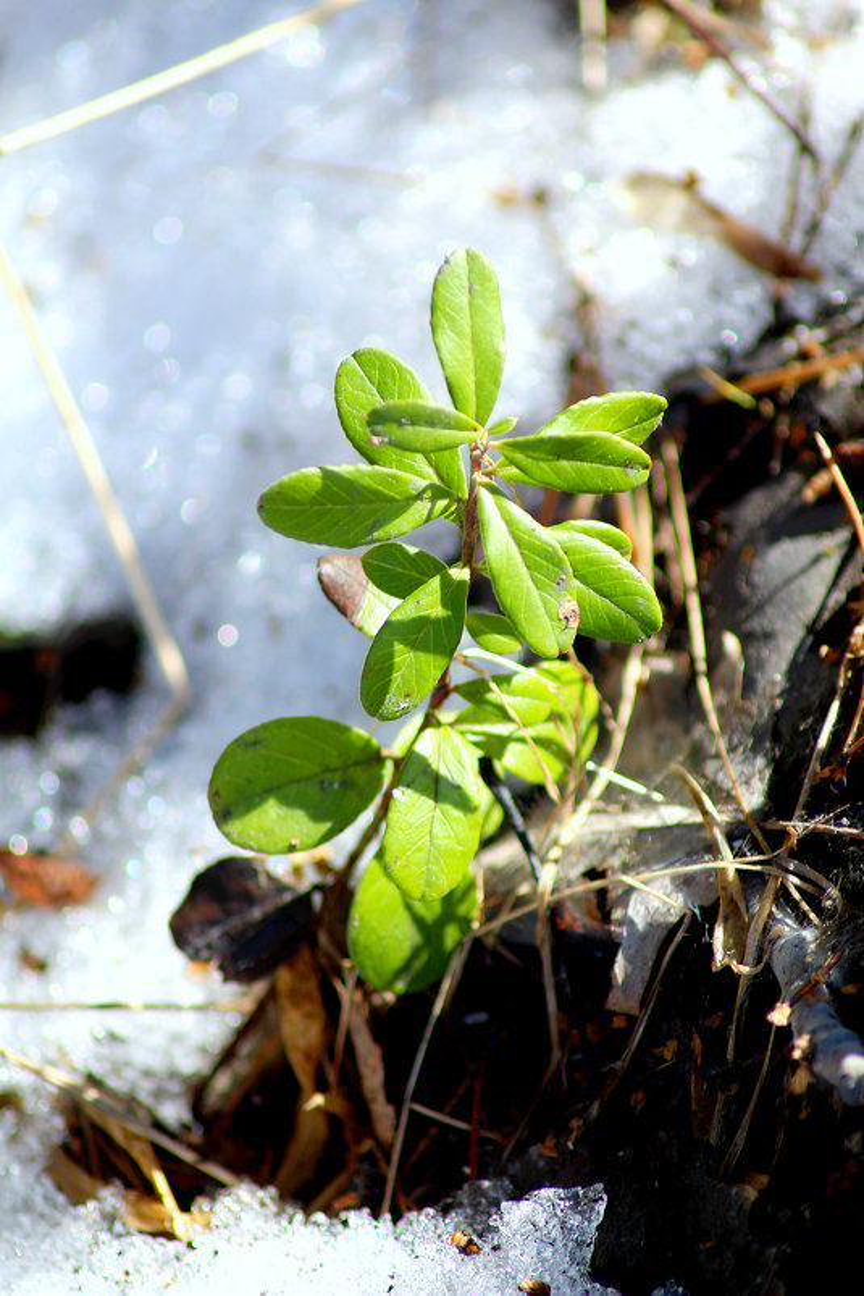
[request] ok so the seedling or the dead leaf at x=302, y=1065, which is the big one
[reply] the seedling
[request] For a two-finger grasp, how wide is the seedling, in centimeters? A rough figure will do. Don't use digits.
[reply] four centimetres
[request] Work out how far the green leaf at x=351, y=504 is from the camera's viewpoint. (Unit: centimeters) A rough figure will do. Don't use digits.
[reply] twelve centimetres
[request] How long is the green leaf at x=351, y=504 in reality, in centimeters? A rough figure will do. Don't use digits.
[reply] two centimetres
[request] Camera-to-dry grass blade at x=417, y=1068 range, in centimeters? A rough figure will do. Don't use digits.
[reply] fifteen centimetres
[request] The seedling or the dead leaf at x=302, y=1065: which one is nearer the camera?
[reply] the seedling
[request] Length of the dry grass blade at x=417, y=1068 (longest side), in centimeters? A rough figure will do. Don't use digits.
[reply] three centimetres
